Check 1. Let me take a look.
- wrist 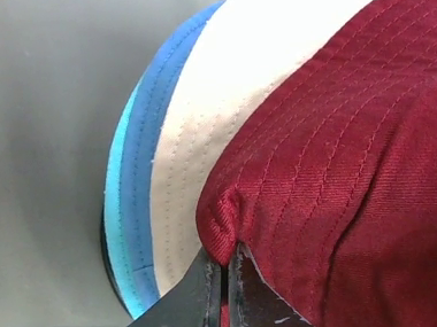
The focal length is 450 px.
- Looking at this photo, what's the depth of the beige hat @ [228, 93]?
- 17.5cm
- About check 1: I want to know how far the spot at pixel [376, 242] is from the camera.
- 17.4cm
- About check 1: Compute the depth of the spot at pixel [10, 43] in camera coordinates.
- 26.2cm
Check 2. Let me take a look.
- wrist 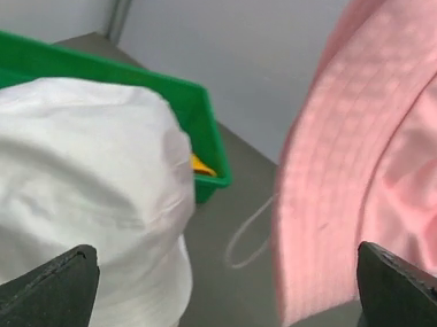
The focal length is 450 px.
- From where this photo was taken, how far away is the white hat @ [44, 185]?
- 25.5cm
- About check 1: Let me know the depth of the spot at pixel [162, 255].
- 15.7cm
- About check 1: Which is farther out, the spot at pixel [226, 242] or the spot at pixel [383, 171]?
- the spot at pixel [383, 171]
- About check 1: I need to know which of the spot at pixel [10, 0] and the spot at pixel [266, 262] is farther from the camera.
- the spot at pixel [10, 0]
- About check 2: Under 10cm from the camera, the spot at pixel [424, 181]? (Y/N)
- N
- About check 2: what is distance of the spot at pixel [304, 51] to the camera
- 79.8cm
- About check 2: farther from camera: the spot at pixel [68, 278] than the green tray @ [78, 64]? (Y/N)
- N
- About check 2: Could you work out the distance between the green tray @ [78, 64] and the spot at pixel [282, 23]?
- 35.2cm
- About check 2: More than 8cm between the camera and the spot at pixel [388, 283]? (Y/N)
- Y
